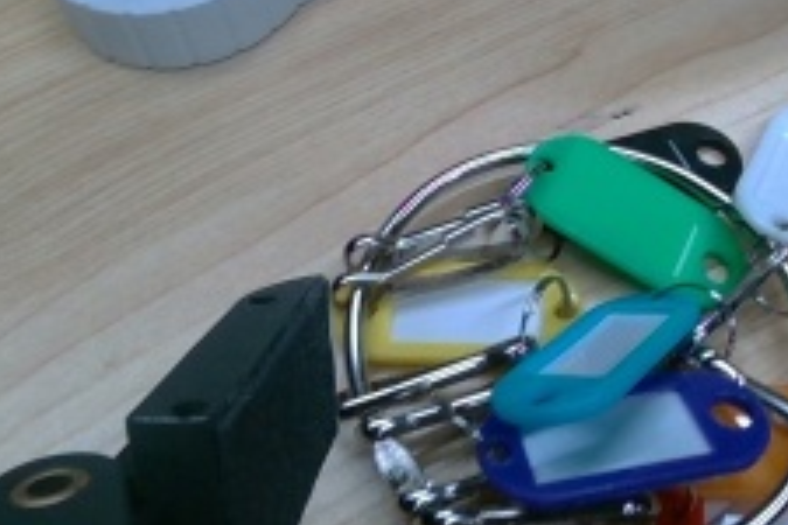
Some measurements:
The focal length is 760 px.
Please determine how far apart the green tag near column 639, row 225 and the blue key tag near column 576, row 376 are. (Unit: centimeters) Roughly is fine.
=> 4 cm
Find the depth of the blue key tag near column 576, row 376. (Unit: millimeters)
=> 118 mm
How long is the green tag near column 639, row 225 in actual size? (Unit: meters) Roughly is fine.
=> 0.05 m
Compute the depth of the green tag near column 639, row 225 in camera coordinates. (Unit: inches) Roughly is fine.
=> 6 in
